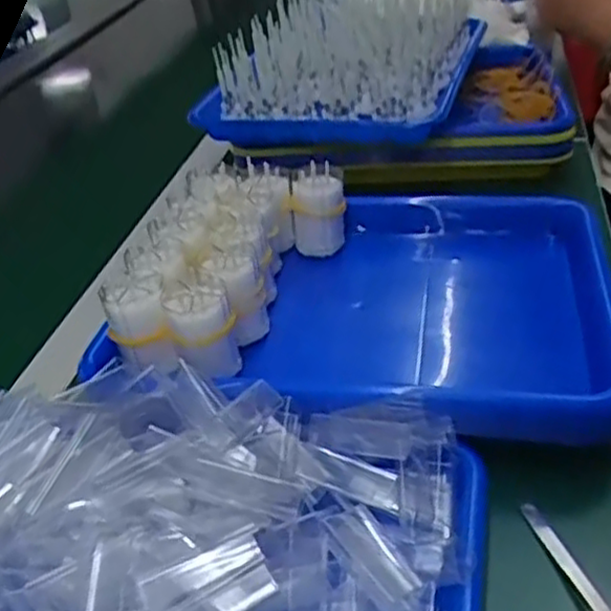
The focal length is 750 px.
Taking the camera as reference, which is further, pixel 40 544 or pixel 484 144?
pixel 484 144

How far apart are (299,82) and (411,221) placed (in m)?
0.26

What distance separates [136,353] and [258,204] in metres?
0.15

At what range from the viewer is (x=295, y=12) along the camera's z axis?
91.3 cm

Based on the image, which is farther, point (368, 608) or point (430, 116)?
point (430, 116)

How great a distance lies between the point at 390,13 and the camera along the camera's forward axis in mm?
918

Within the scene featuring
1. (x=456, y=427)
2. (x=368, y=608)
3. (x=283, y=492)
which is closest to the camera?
(x=368, y=608)

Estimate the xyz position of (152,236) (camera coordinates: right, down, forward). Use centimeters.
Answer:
(-10.8, -4.8, 53.8)

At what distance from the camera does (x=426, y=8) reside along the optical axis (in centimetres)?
95.2

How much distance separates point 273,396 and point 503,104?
1.999ft

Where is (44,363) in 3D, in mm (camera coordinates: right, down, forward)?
(-204, 45, 594)

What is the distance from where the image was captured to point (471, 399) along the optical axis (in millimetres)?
418

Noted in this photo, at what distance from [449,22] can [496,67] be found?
0.09 meters

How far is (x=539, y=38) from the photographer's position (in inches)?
42.98

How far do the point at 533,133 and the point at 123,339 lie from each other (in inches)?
19.33

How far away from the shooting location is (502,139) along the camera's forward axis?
776mm

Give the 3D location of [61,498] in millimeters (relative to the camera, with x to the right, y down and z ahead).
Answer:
(-117, 92, 359)

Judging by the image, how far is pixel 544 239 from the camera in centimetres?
60.7

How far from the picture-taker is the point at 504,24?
1108 mm

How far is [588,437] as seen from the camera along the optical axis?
1.373 ft

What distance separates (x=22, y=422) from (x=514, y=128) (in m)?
0.58

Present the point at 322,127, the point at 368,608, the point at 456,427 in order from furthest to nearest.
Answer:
the point at 322,127 → the point at 456,427 → the point at 368,608
